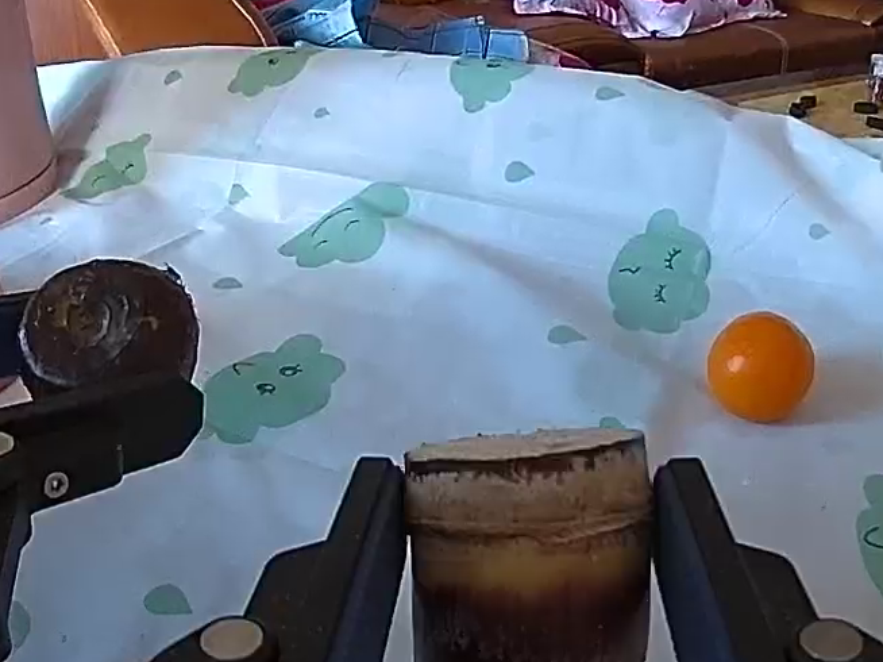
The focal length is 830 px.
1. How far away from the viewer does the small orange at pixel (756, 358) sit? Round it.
26 centimetres.
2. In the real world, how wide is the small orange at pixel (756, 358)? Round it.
The small orange at pixel (756, 358): about 4 centimetres.
